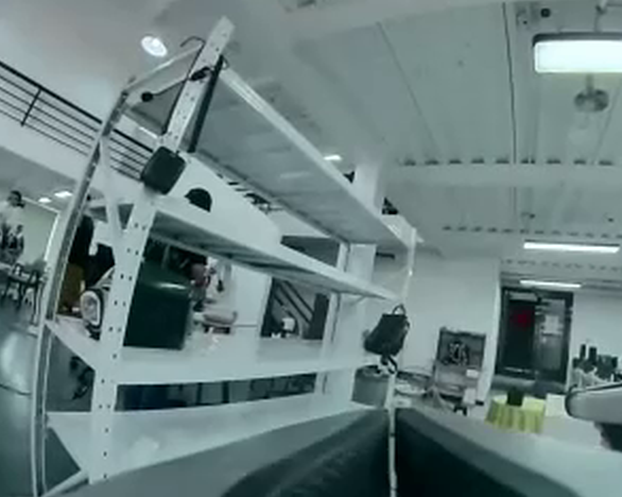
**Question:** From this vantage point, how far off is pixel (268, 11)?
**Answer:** roughly 163.9 cm

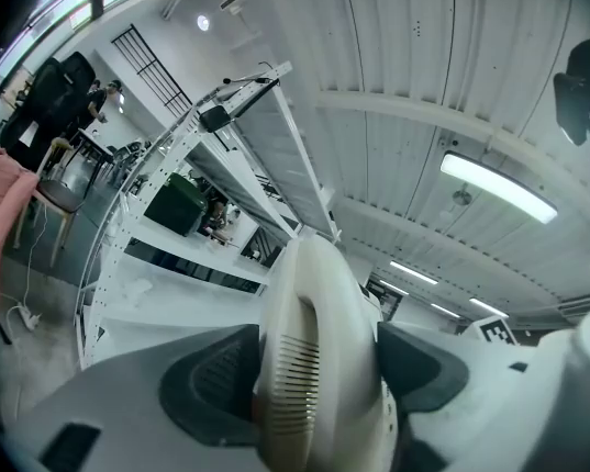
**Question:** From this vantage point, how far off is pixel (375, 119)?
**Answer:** roughly 142.3 cm

